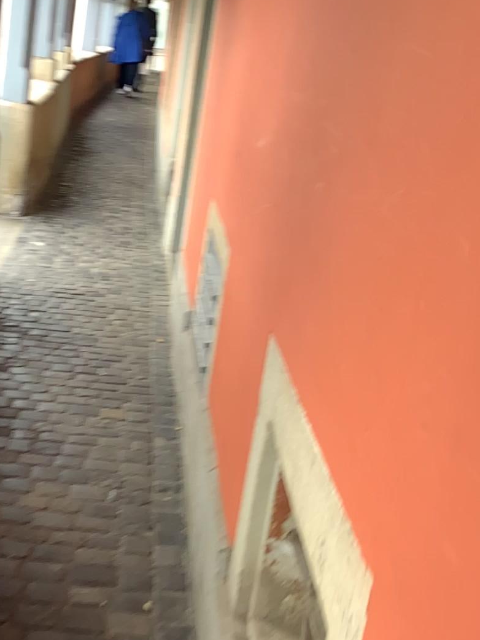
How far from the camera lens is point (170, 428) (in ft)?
10.9

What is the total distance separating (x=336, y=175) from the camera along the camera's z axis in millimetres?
1443

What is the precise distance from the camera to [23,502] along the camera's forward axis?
2.71 m

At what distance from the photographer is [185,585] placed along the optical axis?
2401 mm

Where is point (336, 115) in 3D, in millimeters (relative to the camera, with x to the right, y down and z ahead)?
(143, -306, 1484)

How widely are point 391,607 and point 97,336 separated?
3425mm

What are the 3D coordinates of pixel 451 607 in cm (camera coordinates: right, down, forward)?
(17, 23, 78)

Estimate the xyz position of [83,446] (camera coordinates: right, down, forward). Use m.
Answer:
(-0.51, 0.41, 3.13)

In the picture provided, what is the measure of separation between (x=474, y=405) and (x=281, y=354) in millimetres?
858

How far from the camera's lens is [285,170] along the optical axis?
1.84 metres

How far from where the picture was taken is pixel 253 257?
2.40m

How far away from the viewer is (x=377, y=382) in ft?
3.56

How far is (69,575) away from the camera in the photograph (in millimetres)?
2376

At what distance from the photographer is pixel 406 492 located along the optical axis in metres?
0.94
